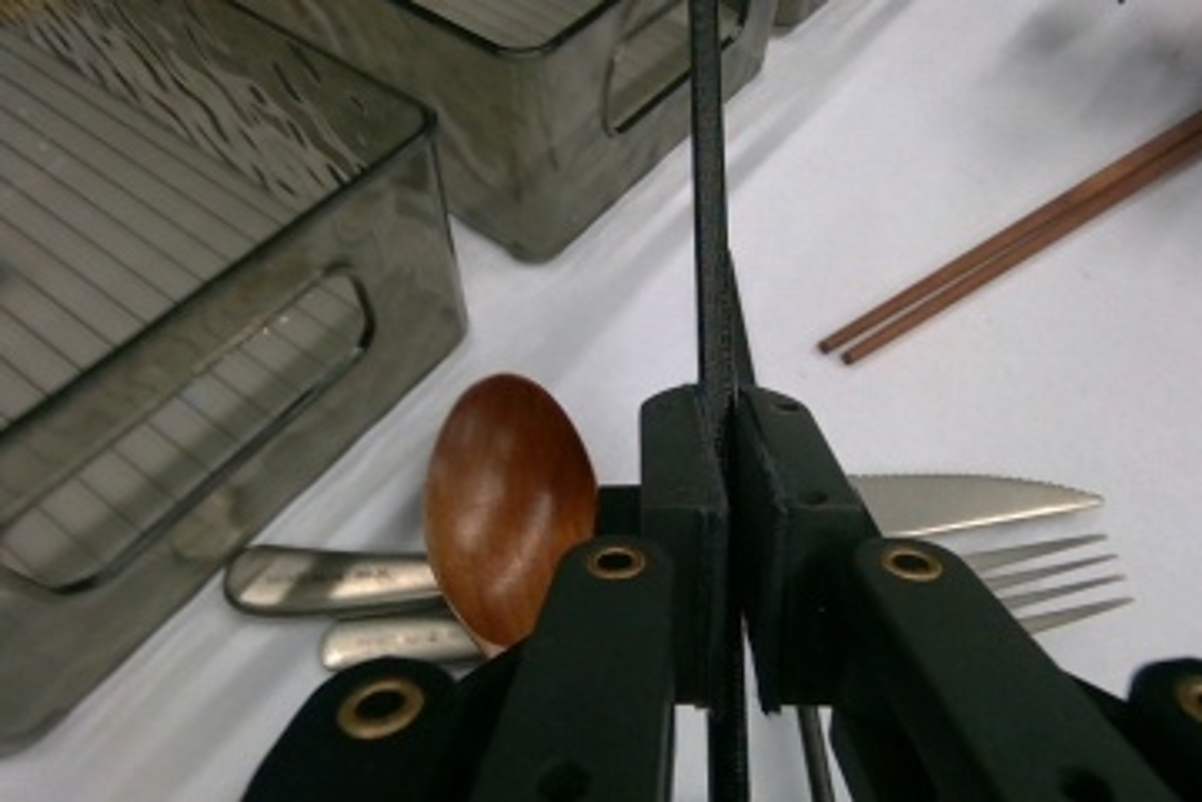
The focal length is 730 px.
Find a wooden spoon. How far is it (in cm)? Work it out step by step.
Pixel: (509, 486)
Edge pixels: (445, 592), (561, 408)
Size in the image = sqrt((561 - 445)**2 + (592 - 408)**2) = 218 px
Real size ~ 5.2 cm
Distance = focal length * real size / size in the image = 730 * 5.2 / 218 = 17.4 cm
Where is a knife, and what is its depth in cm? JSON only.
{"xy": [288, 579], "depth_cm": 17.5}
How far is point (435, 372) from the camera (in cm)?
21.6
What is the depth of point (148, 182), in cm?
24.3
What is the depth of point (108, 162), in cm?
24.6
